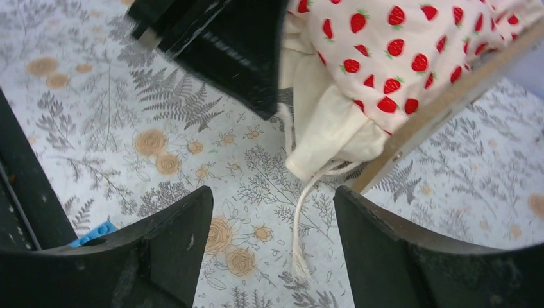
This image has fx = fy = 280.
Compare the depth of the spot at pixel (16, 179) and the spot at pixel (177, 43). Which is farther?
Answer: the spot at pixel (16, 179)
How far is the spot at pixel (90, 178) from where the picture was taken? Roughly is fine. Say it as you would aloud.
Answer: thirty-two centimetres
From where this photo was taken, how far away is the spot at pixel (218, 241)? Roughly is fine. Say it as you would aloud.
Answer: thirty centimetres
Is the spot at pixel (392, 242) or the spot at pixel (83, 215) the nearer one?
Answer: the spot at pixel (392, 242)
